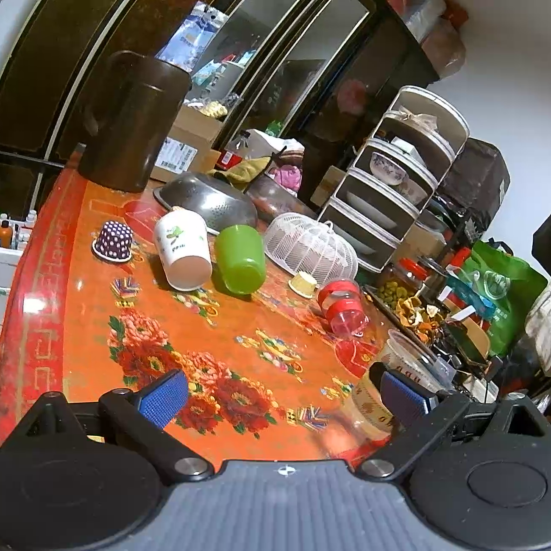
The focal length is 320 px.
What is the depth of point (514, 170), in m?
1.17
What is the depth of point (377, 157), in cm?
72.6
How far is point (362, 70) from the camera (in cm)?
122.9
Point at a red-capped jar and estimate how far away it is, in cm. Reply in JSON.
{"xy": [343, 305], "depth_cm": 47.3}
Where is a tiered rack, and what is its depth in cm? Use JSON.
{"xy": [402, 178], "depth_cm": 73.1}
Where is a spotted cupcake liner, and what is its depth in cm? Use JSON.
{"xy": [113, 240], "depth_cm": 30.9}
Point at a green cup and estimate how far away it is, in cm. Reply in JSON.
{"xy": [241, 259], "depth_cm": 39.6}
